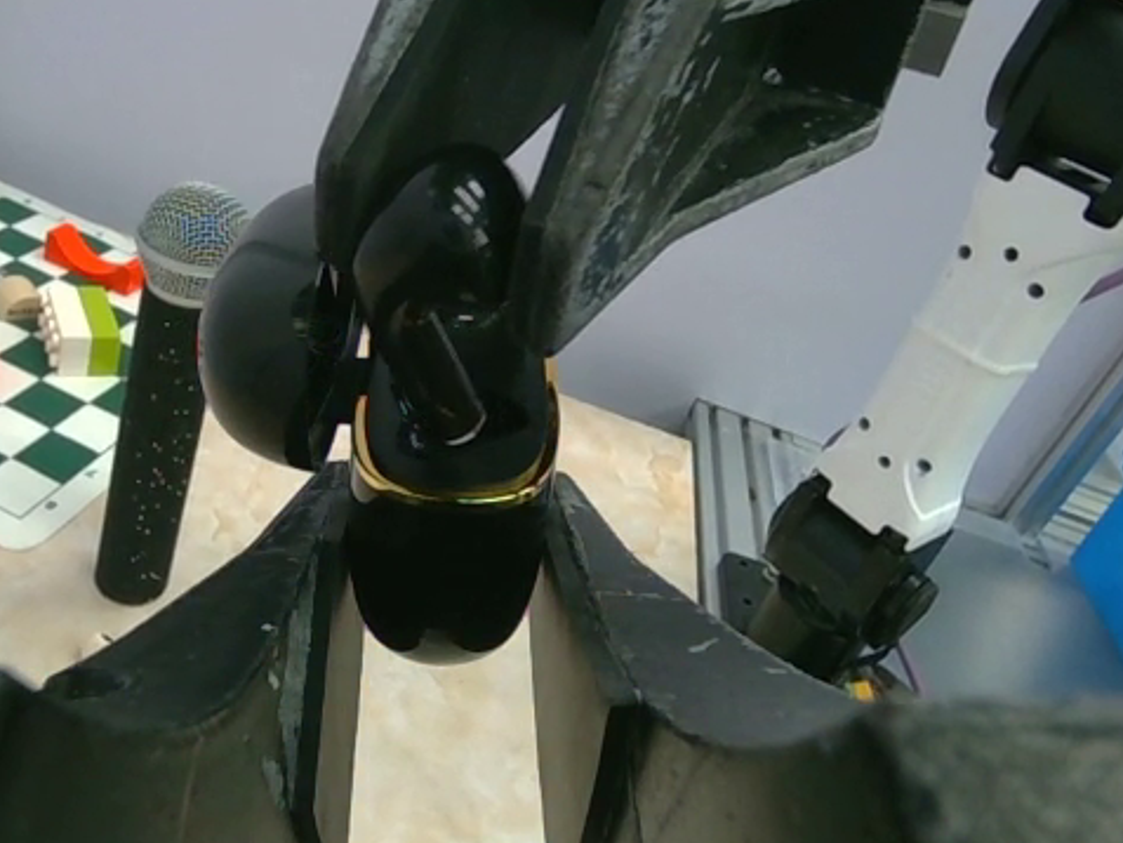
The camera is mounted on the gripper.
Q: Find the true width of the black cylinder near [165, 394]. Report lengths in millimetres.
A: 38mm.
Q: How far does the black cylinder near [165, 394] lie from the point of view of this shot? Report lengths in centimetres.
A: 47.1cm.
